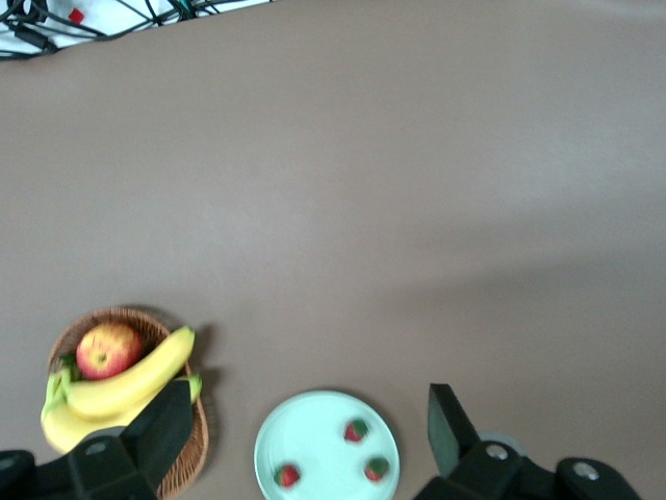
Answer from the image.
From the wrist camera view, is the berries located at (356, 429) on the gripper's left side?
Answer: No.
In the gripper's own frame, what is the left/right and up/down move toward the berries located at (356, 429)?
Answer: 0.037 m right, 0.210 m down.
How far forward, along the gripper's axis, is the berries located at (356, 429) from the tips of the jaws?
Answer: 0.367 m forward.
